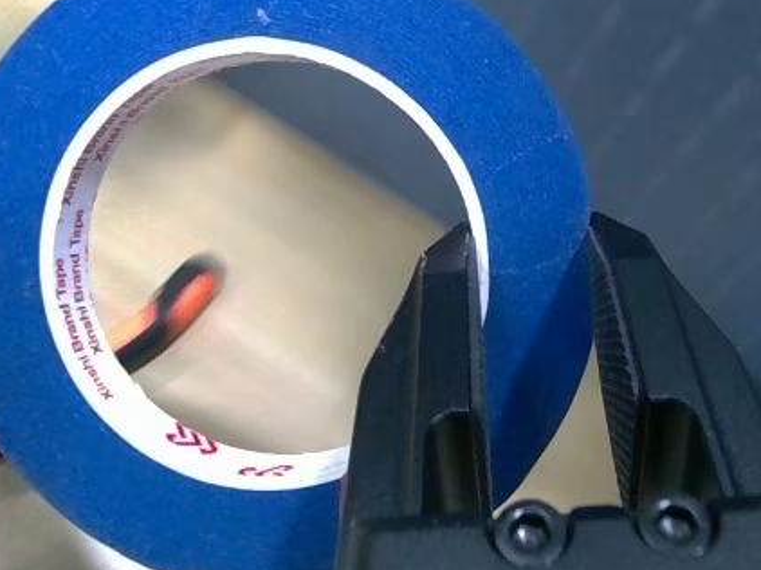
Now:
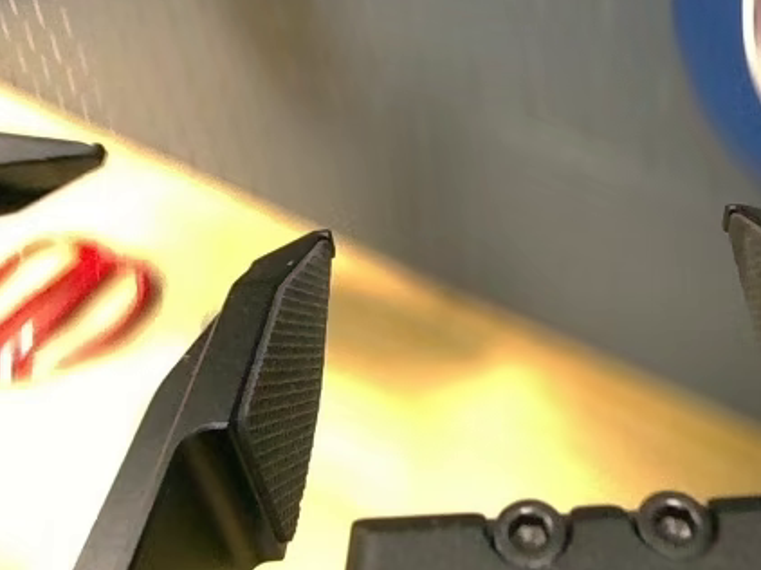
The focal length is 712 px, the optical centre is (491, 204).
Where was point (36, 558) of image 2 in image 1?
out of view
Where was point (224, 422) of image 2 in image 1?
on the gripper
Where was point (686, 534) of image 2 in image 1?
on the gripper
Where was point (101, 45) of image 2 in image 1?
out of view
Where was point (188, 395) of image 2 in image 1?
on the gripper
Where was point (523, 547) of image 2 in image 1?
on the gripper
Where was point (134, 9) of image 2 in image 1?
out of view
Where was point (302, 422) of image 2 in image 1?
on the gripper
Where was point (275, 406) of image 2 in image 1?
on the gripper
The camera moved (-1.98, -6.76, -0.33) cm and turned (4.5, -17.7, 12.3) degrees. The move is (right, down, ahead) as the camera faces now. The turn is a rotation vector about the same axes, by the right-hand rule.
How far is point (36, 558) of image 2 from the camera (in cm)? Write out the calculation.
Same point in image 1: out of view, so can't triangulate
Depth by eye ≈ 27.3 cm
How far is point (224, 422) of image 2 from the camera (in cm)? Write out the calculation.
Same point in image 1: it moves with the camera, so can't triangulate
Depth by eye ≈ 8.0 cm
